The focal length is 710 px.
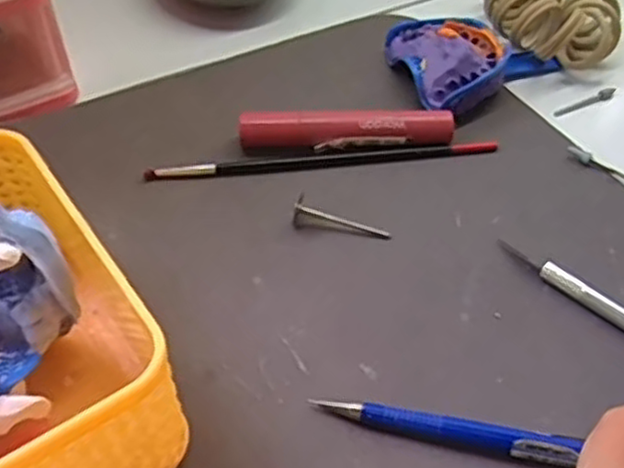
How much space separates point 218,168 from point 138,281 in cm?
6.9

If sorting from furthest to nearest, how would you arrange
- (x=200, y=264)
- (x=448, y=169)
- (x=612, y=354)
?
1. (x=448, y=169)
2. (x=200, y=264)
3. (x=612, y=354)

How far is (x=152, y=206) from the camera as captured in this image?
337 millimetres

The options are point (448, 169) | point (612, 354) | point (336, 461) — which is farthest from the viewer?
point (448, 169)

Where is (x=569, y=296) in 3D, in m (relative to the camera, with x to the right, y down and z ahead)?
(0.111, 0.027, 0.295)

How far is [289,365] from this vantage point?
27.9 cm

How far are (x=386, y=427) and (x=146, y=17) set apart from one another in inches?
12.07

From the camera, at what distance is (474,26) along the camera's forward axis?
1.309ft

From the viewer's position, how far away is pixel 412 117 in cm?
35.0

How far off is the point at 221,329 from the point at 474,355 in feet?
0.33

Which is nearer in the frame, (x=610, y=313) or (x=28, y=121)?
(x=610, y=313)

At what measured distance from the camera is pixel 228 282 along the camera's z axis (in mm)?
307

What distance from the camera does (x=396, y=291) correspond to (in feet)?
0.99

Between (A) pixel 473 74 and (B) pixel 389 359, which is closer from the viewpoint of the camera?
(B) pixel 389 359

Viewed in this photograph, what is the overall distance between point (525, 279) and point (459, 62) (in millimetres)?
132

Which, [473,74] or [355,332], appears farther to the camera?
[473,74]

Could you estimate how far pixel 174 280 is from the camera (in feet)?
1.01

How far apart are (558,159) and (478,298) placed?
4.11 inches

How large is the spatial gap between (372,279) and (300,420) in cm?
7.1

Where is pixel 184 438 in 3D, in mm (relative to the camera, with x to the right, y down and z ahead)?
(-42, 69, 252)

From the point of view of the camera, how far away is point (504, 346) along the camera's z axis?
0.928ft

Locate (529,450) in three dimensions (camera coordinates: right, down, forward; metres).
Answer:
(0.077, 0.077, 0.246)

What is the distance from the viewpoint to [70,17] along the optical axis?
1.447 feet
